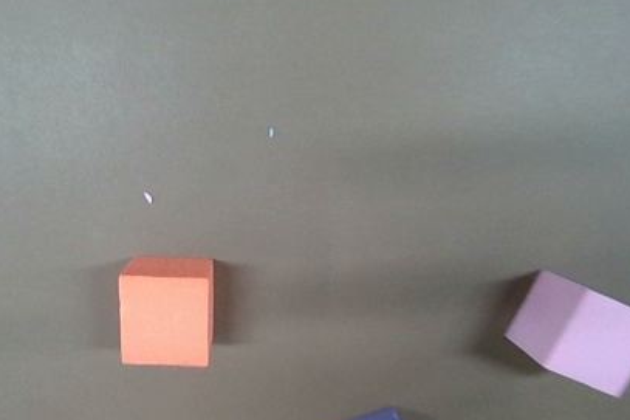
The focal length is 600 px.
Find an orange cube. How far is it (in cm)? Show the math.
Location: (167, 312)
Opposite edges: (119, 312), (214, 312)
Size in the image = 214 - 119 = 95 px
Real size ≈ 6.3 cm
Depth = focal length · real size / size in the image = 600 · 6.3 / 95 = 39.8 cm
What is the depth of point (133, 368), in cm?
47.8
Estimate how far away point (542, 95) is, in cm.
41.7
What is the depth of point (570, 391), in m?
0.481
